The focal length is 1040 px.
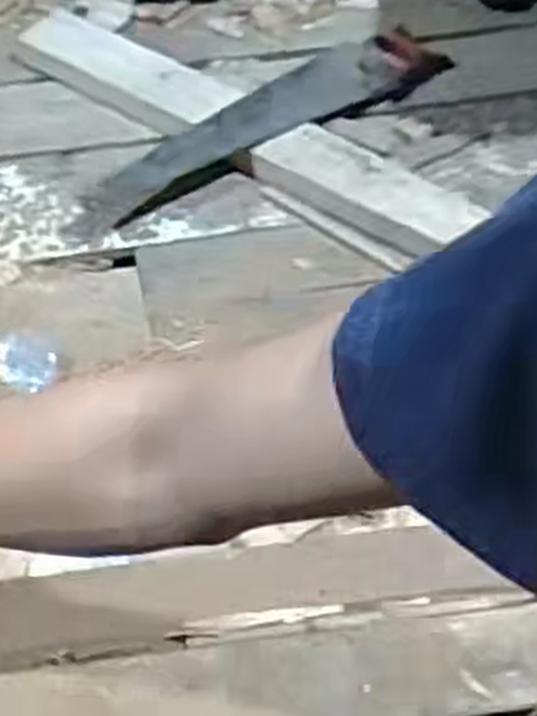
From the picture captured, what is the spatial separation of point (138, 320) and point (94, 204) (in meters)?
0.20

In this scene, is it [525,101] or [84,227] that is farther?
[525,101]

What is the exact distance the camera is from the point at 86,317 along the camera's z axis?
1.14 metres

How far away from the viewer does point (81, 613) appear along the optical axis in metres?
0.77

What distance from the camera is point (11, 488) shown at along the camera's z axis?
0.47 m

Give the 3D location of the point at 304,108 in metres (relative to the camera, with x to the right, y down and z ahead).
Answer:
(0.044, -0.327, 1.388)

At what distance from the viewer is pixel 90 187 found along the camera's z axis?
1.28m

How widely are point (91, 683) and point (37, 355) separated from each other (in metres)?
0.44

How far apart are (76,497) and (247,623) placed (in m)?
0.35

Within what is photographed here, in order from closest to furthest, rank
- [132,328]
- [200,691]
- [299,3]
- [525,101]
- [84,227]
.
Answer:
[200,691] → [132,328] → [84,227] → [525,101] → [299,3]

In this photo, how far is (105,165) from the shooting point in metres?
1.31

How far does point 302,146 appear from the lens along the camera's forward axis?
4.275ft

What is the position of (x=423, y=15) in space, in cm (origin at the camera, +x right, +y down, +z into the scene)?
(22.0, -49.7, 156.4)

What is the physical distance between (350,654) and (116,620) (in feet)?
0.57

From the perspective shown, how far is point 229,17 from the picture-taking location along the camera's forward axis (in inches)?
62.12

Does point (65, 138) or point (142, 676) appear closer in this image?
point (142, 676)

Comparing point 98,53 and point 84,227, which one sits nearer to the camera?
point 84,227

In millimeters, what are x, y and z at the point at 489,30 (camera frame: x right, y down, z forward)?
(313, -471, 1560)

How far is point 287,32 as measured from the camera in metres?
1.52

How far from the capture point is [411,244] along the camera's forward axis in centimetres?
125.3

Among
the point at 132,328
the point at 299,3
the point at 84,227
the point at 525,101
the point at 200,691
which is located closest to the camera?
the point at 200,691

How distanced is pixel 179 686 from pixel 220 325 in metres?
0.50

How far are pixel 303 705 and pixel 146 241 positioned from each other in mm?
653
